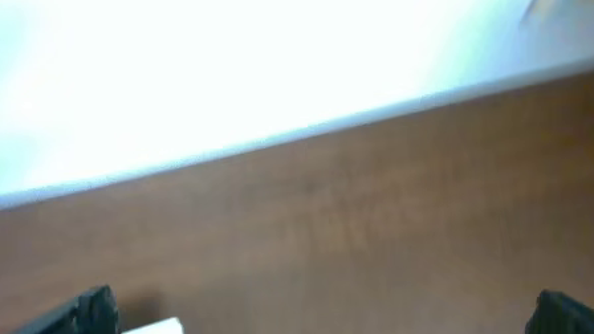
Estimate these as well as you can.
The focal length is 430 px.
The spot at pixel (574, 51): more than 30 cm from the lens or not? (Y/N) Y
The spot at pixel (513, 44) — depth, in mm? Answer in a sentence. Along the camera's viewing axis, the spot at pixel (513, 44) is 448 mm out.
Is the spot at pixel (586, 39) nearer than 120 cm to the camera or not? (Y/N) Y
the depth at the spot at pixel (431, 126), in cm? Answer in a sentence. Measured from the camera, the spot at pixel (431, 126) is 52.0 cm away.
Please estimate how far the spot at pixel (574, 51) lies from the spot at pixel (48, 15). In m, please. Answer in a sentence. The vector from the spot at pixel (574, 51) to the spot at pixel (48, 15) has a length of 0.547 m.
